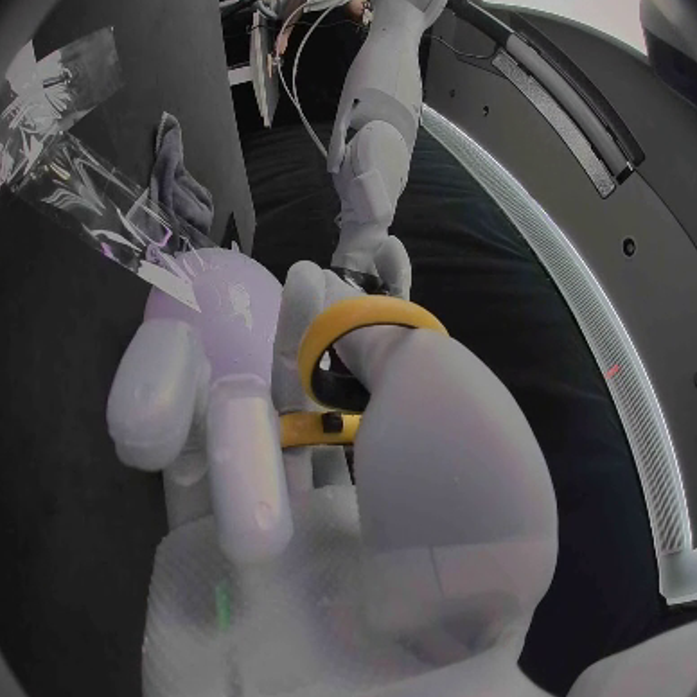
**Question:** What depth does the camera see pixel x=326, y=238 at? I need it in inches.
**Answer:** The depth is 46.5 inches.

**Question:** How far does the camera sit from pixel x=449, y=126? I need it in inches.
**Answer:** Somewhere near 73.6 inches.

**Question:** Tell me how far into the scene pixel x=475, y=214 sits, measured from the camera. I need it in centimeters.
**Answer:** It's roughly 144.7 centimeters from the lens.

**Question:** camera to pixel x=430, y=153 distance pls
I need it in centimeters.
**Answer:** 189.9 centimeters from the camera.

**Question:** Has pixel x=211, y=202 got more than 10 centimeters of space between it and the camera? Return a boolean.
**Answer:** True

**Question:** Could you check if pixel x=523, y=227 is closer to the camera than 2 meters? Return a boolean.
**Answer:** True

